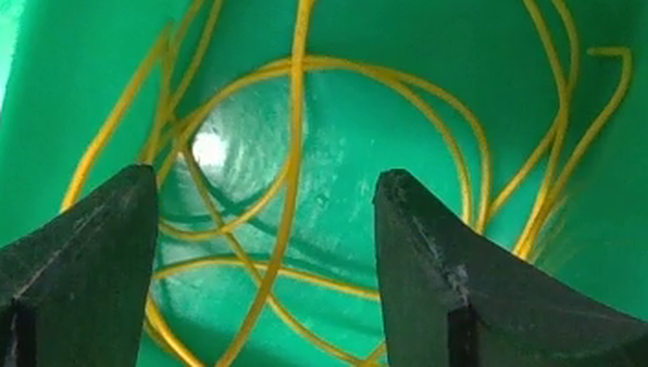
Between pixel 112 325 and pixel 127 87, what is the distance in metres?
0.058

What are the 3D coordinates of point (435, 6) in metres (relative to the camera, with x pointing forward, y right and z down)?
(0.180, 0.026, -0.041)

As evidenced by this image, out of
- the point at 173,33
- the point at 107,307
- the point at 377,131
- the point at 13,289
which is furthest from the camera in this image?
the point at 377,131

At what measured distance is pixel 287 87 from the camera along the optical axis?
0.193 metres

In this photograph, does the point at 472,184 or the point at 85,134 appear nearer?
the point at 85,134

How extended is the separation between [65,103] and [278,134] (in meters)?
0.069

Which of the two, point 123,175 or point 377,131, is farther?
point 377,131

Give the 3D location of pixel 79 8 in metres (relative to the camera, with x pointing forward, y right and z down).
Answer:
(0.127, -0.040, -0.029)

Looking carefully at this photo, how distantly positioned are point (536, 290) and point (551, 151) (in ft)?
0.342

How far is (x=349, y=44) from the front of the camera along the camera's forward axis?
187mm

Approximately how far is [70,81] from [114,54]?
0.041 ft

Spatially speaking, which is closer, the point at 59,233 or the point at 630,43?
the point at 59,233

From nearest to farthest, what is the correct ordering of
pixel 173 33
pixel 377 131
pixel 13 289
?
pixel 13 289, pixel 173 33, pixel 377 131

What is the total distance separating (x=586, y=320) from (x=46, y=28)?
0.089 m

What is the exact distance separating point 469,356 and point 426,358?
21 millimetres

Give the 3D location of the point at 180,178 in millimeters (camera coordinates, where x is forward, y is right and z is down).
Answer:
(207, -37, -1)

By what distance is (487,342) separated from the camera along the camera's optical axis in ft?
0.224

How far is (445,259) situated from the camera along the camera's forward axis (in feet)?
0.317

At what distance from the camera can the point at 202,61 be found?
0.194 meters

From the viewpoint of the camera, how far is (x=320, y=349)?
8.57 inches

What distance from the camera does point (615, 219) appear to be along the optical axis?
144mm

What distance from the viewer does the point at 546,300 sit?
8.5 cm

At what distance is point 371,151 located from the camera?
0.196m
